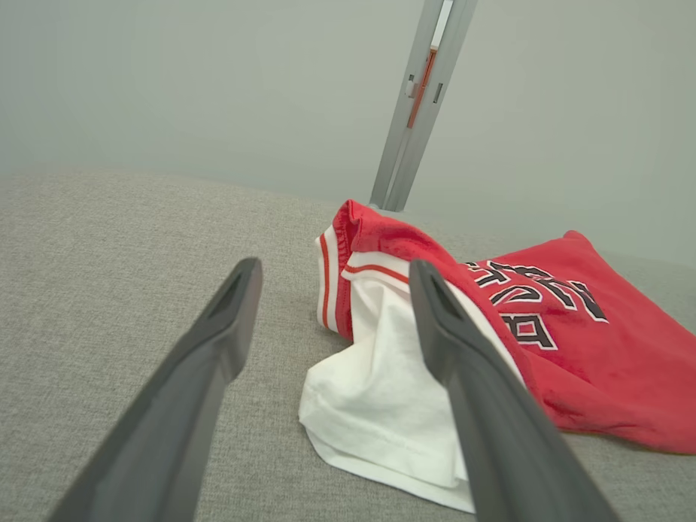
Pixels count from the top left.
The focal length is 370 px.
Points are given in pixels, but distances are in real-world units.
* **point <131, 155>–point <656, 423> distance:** 83.9 cm.
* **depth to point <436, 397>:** 21.1 cm.
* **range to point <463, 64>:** 64.9 cm.
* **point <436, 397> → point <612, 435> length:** 13.3 cm.
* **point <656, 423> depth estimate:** 24.0 cm.
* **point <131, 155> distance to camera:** 69.5 cm.
